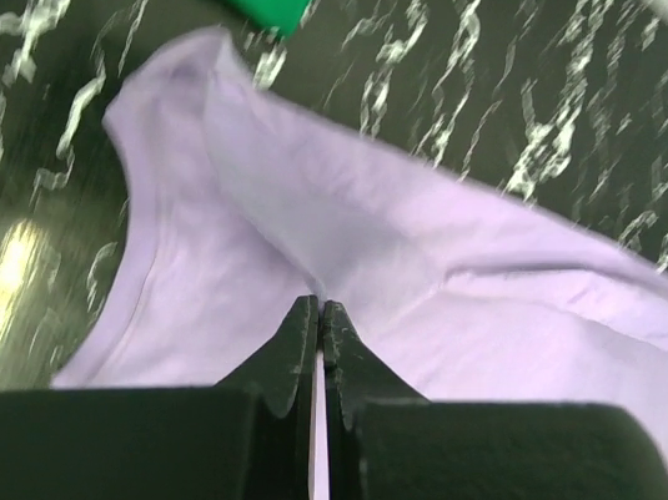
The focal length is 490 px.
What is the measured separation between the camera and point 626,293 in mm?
460

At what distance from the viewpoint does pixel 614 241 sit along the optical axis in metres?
0.496

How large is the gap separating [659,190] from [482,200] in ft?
0.803

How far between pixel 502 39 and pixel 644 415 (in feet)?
1.399

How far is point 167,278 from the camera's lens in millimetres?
322

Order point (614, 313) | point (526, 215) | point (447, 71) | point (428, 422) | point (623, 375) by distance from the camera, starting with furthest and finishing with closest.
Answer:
point (623, 375)
point (614, 313)
point (526, 215)
point (447, 71)
point (428, 422)

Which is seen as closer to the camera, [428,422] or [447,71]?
[428,422]

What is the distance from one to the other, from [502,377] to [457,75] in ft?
0.888

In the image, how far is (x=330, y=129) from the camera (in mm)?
361

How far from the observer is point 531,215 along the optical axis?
0.438m

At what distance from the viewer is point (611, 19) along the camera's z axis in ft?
1.562

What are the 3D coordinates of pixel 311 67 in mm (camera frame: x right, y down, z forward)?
(-17, -134, 357)

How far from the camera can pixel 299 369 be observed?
0.292ft

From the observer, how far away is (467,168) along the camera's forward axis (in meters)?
0.418

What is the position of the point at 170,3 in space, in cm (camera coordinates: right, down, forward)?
(-10.8, -16.3, 31.6)

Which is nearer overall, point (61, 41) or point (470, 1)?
point (61, 41)

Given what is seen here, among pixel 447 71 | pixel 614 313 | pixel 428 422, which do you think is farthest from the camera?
pixel 614 313

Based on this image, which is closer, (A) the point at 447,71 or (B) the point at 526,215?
(A) the point at 447,71

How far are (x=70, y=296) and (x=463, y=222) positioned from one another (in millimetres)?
299

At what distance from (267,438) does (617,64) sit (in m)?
0.563

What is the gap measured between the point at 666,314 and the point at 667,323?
1.4cm

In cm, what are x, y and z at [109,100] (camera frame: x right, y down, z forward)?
(-14.3, -9.5, 30.6)

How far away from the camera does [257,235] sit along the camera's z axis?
0.343 m
